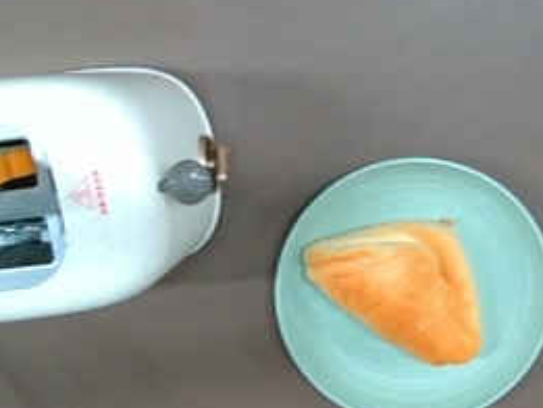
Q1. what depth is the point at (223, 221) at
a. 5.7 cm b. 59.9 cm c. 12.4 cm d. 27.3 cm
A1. b.

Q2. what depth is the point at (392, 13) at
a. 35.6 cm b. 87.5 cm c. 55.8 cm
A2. c.

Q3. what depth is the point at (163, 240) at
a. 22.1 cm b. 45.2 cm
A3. b.

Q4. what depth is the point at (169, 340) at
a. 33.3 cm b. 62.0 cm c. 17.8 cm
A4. b.

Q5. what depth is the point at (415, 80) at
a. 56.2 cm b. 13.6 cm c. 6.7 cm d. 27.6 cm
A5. a.

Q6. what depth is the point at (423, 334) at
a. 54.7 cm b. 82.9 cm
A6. a.

